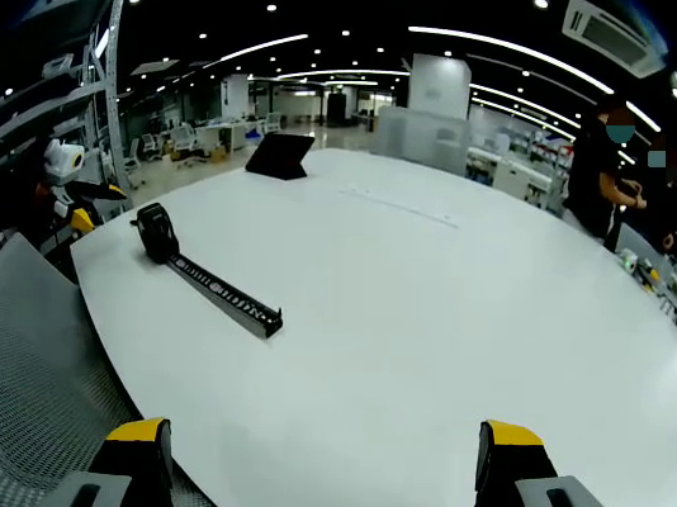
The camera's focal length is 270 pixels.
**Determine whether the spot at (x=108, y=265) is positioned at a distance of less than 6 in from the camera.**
no

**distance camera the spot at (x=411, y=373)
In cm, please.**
22.4 cm.

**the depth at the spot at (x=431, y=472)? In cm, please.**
Depth: 14.4 cm.

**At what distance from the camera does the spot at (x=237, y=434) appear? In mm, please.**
The camera is 160 mm from the spot at (x=237, y=434).

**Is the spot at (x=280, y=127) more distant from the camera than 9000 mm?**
no

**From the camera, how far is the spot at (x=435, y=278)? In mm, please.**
That's 355 mm.

